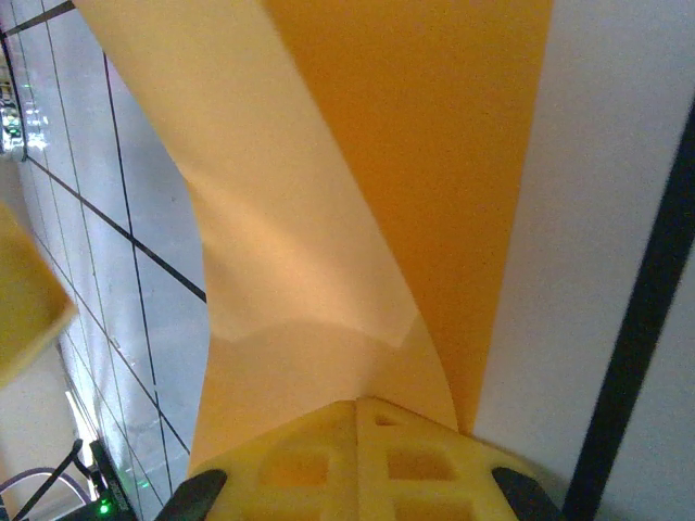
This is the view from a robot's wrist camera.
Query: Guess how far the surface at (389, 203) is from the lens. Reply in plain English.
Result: Relative to the camera, the surface at (389, 203) sits at a depth of 2.8 in.
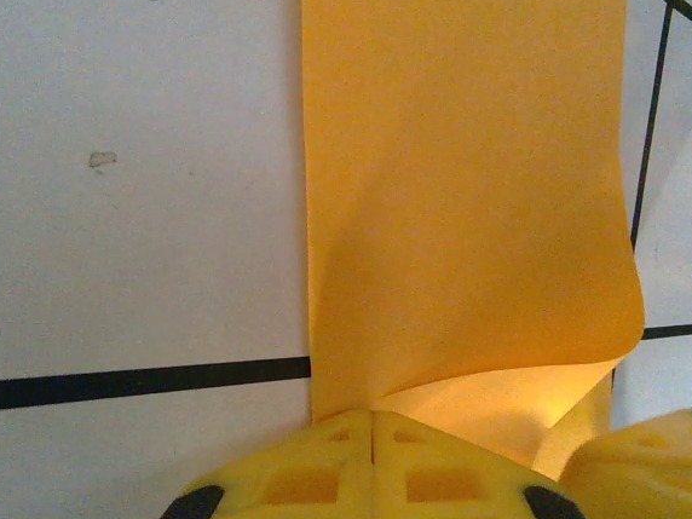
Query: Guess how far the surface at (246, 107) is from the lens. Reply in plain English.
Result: Relative to the camera, the surface at (246, 107) sits at a depth of 2.9 in.
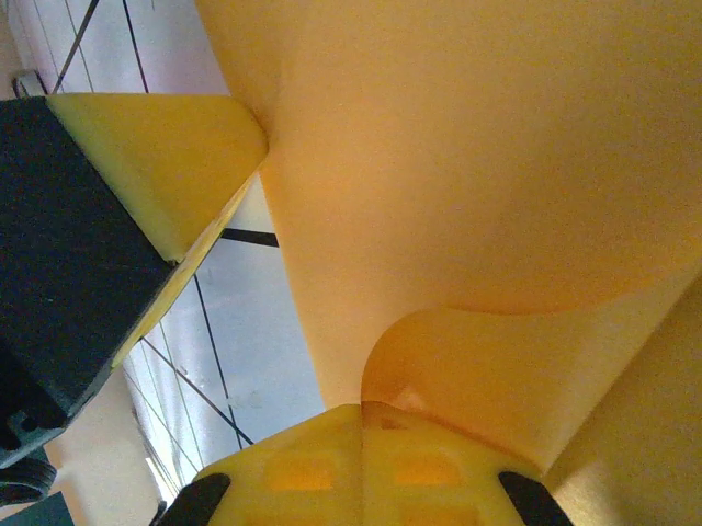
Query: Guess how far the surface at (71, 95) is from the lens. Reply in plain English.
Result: Relative to the camera, the surface at (71, 95) sits at a depth of 2.8 in.
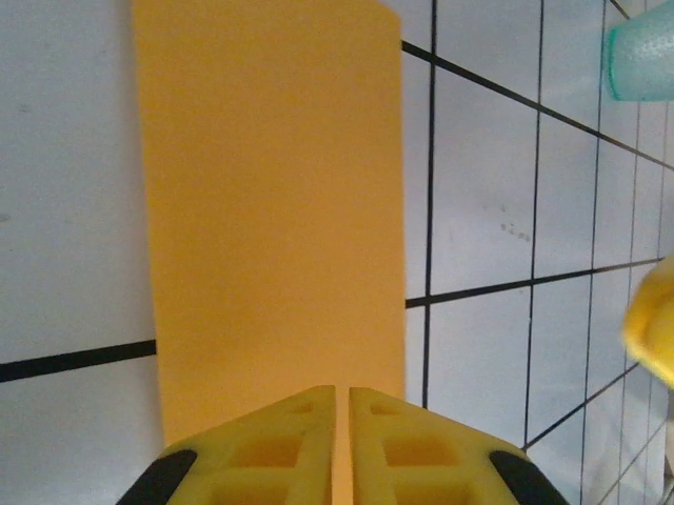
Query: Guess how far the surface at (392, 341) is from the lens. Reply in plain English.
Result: Relative to the camera, the surface at (392, 341) sits at a depth of 6.4 in.
